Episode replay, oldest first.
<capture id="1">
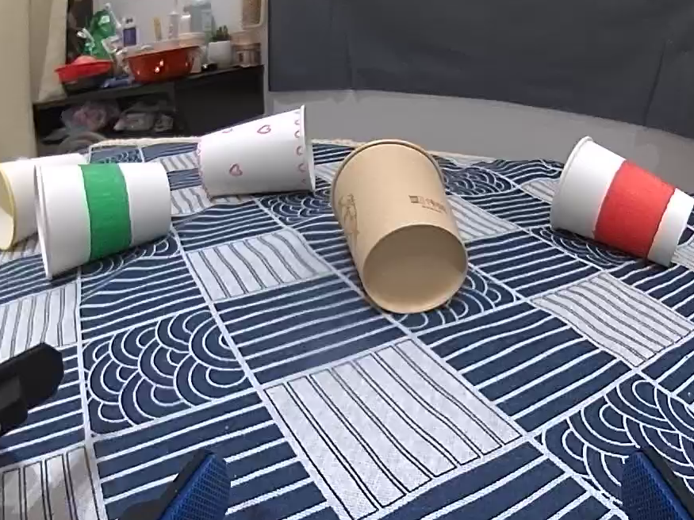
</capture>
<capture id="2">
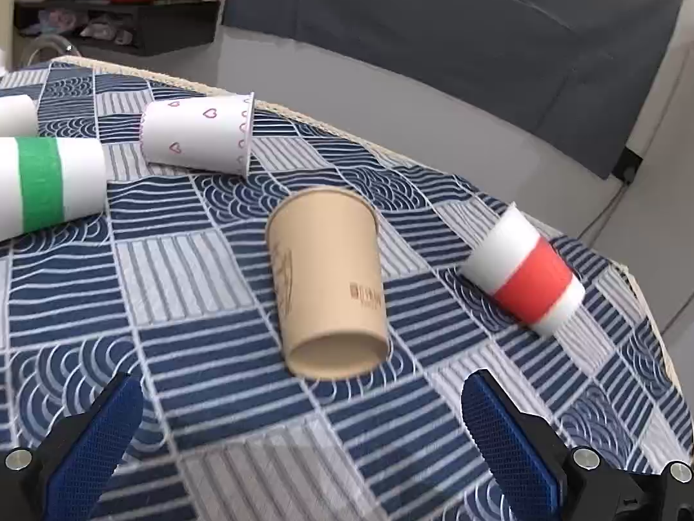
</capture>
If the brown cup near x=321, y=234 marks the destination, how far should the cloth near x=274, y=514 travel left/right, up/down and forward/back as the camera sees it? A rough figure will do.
Right 2 cm / up 12 cm / forward 5 cm.
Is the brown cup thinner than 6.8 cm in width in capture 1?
Yes.
